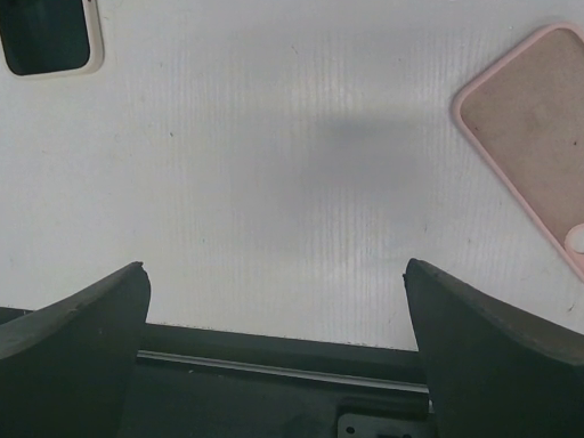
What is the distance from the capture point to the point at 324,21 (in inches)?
10.41

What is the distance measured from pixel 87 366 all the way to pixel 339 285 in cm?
22.1

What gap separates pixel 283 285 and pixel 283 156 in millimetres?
91

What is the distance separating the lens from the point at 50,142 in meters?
0.32

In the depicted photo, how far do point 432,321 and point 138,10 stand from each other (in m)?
0.27

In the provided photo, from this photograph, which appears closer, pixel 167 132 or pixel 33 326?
pixel 33 326

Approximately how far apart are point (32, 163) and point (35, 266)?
3.33 inches

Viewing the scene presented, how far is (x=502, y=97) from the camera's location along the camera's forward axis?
9.98 inches

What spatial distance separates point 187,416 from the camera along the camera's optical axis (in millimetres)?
357

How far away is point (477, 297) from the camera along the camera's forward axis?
0.353 feet

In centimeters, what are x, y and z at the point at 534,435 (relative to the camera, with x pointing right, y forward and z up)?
(4.1, 7.5, -3.6)

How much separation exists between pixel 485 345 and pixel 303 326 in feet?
0.77

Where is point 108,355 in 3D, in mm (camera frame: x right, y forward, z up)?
(-47, 113, -35)

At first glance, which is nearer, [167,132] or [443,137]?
[443,137]

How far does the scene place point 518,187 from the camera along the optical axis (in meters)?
0.26

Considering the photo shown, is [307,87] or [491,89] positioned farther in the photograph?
[307,87]

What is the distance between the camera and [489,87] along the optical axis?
0.25m

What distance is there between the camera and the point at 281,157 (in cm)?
29.1

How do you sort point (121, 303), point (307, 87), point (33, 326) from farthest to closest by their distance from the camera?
point (307, 87), point (121, 303), point (33, 326)

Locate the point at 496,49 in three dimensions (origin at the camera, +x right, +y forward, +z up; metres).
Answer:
(0.115, 0.250, 0.095)

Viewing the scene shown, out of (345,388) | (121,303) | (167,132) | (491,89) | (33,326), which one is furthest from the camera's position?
(345,388)

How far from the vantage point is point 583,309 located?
0.912 feet

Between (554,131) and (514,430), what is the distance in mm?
221
